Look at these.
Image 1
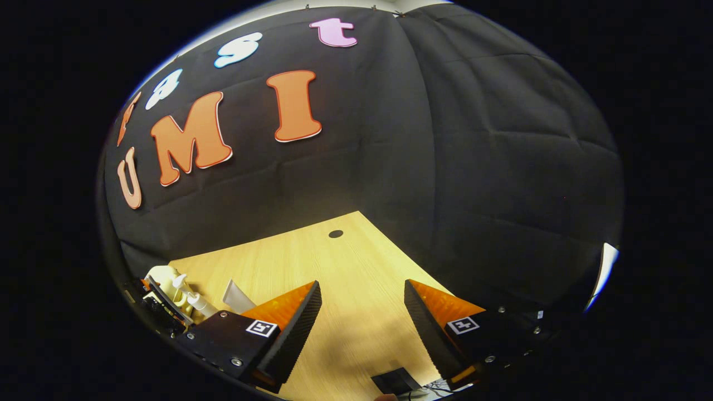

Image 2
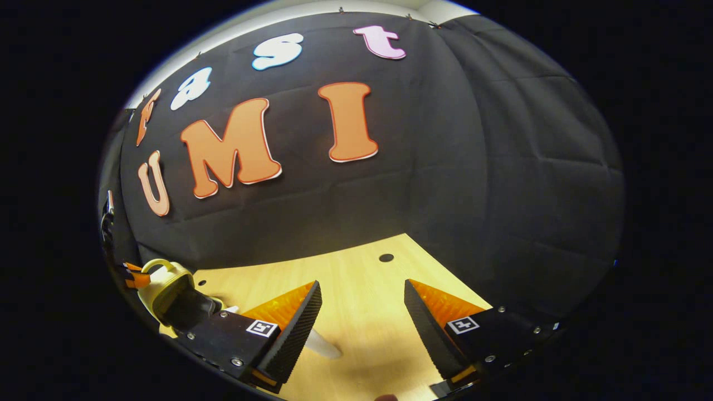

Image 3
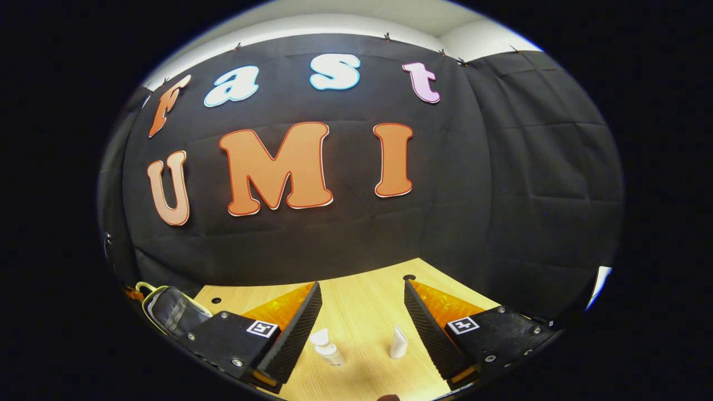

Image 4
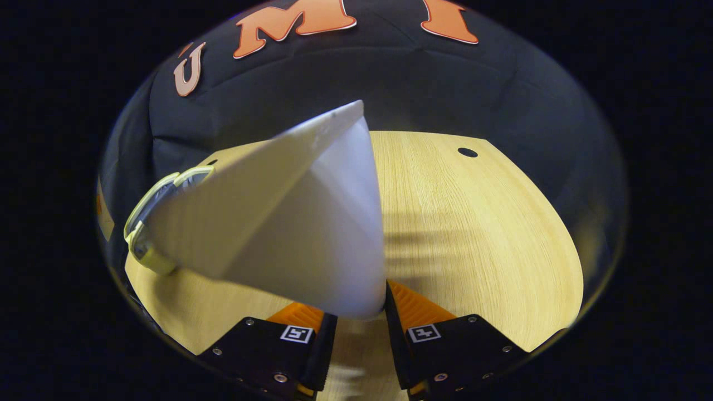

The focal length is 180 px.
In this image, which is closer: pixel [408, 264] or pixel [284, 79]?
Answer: pixel [408, 264]
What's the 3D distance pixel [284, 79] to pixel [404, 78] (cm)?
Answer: 33
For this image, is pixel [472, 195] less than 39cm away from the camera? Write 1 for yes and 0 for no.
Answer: 1
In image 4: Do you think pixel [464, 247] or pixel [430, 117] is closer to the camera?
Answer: pixel [464, 247]
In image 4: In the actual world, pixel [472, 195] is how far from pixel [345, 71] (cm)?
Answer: 45
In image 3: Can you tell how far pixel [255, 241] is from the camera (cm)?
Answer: 55
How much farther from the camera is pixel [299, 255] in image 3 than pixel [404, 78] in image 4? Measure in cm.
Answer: 28
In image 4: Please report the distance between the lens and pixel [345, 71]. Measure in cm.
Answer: 33
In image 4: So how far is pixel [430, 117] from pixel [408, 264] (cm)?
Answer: 47
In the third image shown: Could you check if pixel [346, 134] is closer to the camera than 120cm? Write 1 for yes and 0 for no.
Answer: 1
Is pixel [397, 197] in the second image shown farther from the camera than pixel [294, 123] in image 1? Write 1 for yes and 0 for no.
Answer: 1
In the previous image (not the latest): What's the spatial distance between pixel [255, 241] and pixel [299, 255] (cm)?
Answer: 17
